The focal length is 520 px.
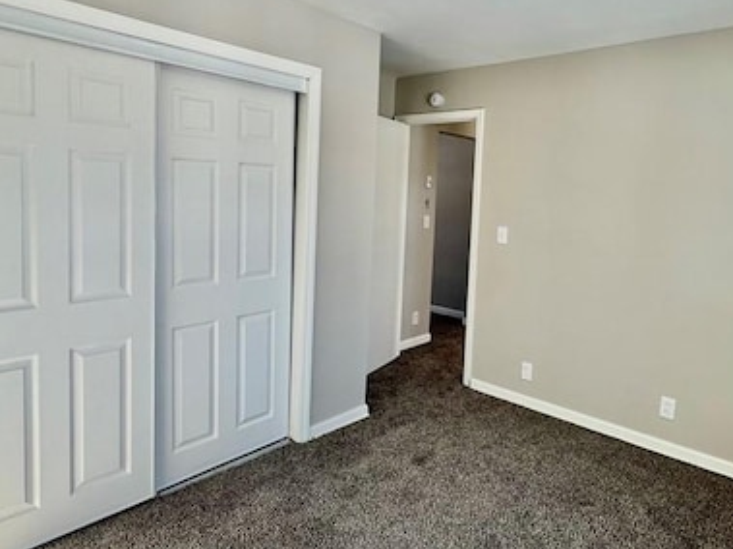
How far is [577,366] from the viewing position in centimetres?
324

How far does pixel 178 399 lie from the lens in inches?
101

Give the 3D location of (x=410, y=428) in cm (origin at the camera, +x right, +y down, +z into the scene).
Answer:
(28, 89, 318)

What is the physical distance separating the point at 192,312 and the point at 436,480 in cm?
142

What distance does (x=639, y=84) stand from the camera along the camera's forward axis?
2.76 m

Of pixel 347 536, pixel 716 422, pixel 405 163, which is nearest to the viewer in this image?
pixel 347 536

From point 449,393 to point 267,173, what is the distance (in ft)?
6.65

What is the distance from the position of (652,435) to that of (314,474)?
1.92m

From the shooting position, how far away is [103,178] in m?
2.11

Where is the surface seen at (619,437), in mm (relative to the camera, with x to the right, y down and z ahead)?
(1525, 961, 3068)

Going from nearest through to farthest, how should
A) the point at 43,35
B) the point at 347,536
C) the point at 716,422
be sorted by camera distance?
the point at 43,35 → the point at 347,536 → the point at 716,422

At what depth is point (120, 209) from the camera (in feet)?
7.13

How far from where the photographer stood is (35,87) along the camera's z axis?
1.90m

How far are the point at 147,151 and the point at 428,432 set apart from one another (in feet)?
6.98

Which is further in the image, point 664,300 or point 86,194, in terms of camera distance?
point 664,300

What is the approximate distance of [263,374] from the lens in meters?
2.86

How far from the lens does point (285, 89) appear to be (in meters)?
2.63

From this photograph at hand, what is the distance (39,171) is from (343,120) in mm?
1439

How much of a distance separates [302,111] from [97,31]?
98cm

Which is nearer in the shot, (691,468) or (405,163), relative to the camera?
(691,468)

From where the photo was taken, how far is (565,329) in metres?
3.28

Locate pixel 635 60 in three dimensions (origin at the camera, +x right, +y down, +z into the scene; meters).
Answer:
(1.56, -1.24, 2.76)
